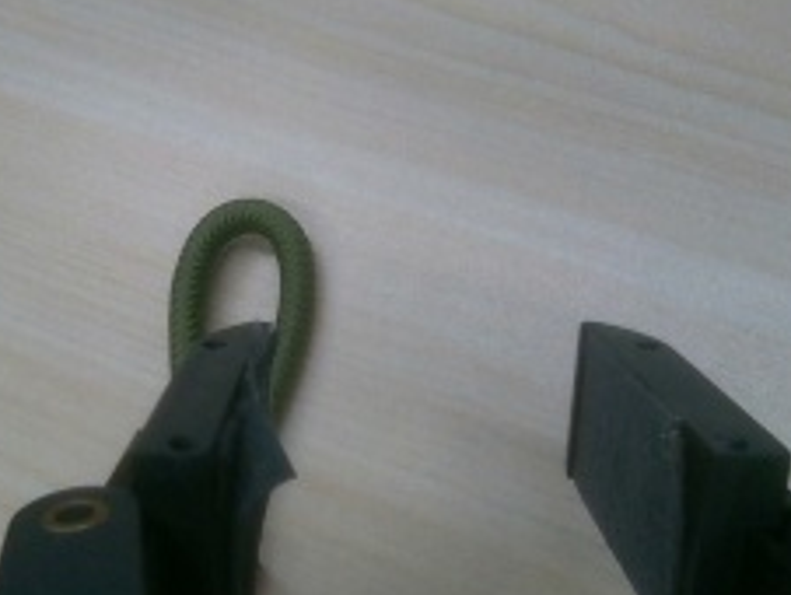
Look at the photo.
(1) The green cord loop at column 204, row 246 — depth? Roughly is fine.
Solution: 0.16 meters
